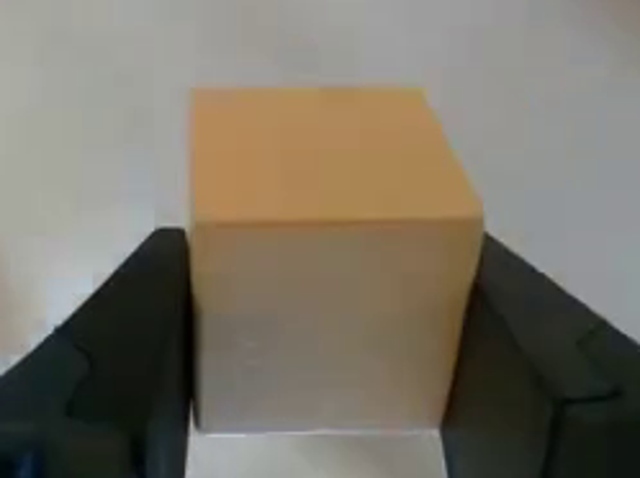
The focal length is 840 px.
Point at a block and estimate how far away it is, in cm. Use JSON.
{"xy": [335, 204], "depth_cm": 8.4}
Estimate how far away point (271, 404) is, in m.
0.093
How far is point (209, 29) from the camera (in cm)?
21.6
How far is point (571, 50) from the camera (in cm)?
17.8
